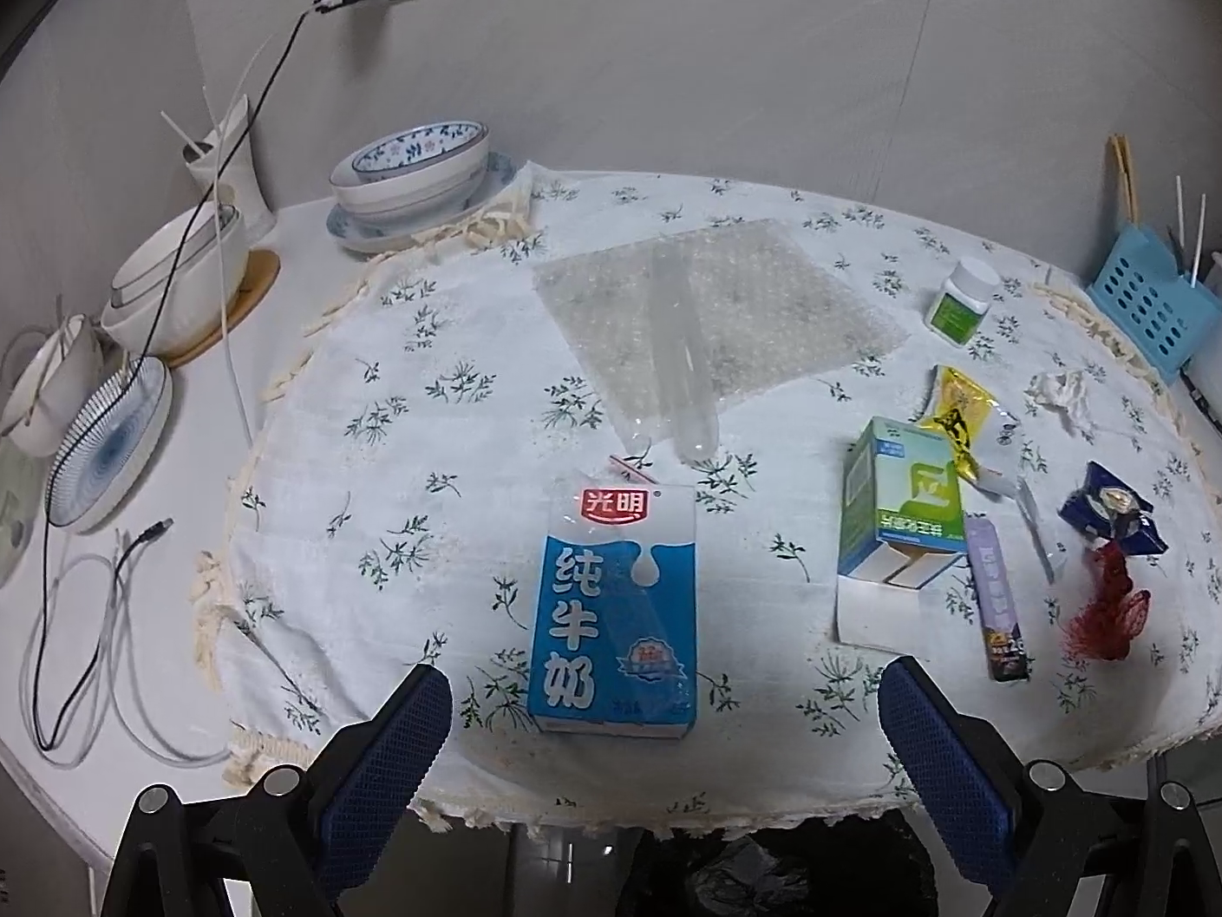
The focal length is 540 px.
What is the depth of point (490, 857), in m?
0.724
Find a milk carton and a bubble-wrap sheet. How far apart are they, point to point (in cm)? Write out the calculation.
Milk carton: at (617, 595), depth ≈ 21.4 cm
Bubble-wrap sheet: at (780, 321), depth ≈ 36.1 cm
Difference across the image ≈ 20.5 cm
Depth difference = 36.1 − 21.4 = 14.7 cm
Total distance = √(difference across the image² + depth difference²) = √(20.5² + 14.7²) = 25.2 cm
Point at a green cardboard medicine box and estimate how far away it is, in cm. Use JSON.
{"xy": [901, 497], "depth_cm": 23.7}
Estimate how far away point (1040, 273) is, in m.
0.467
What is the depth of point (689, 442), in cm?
30.4
